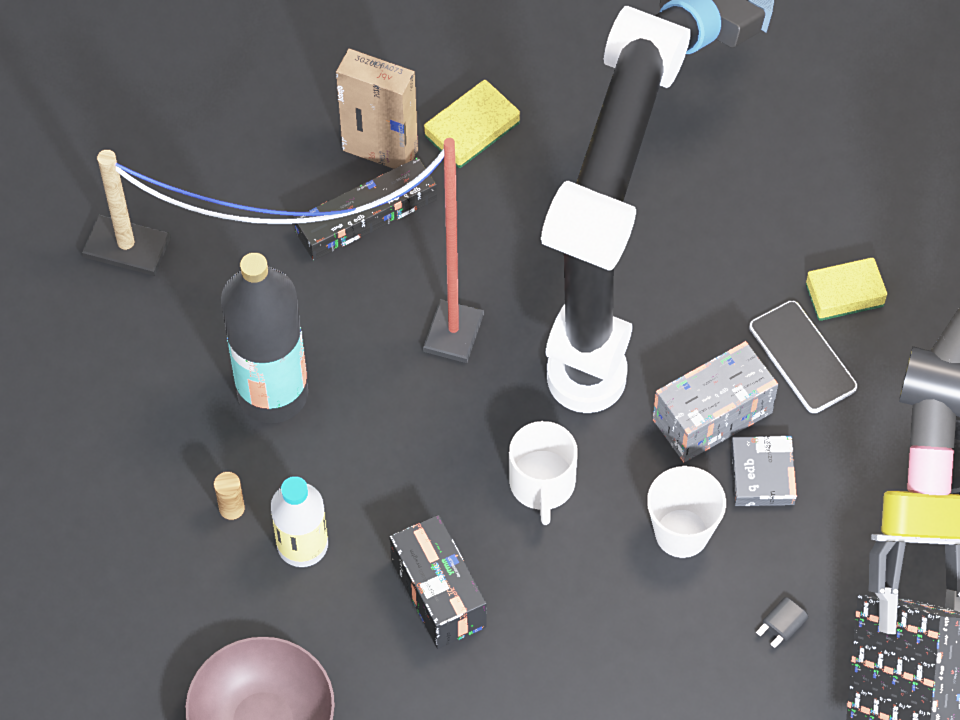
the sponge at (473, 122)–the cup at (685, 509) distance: 0.60m
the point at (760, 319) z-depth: 3.37m
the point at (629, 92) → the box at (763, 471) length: 0.49m
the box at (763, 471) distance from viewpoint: 3.25m
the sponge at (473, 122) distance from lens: 3.49m
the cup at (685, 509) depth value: 3.25m
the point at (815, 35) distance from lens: 3.59m
